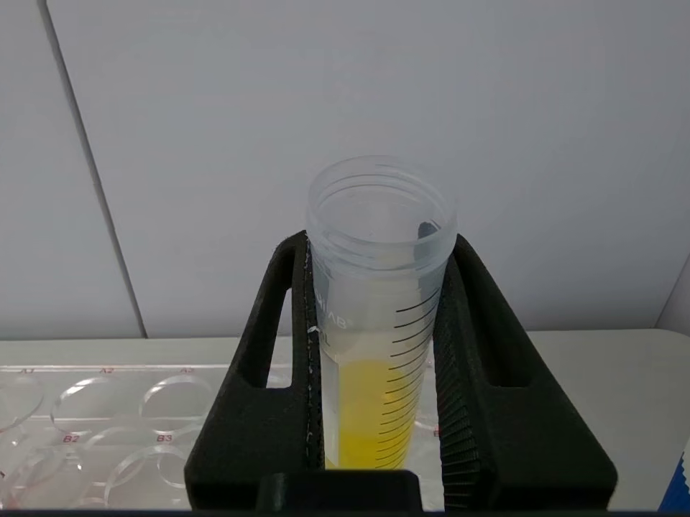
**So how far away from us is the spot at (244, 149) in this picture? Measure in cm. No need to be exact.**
Around 28 centimetres.

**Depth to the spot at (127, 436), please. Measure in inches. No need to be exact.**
Around 9 inches.

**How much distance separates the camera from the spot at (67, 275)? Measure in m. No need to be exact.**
Around 0.32 metres.

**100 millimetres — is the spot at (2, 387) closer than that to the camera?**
Nope.

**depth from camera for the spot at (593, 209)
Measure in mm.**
Around 311 millimetres.

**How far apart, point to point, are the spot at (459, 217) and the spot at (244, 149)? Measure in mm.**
Around 144 millimetres.

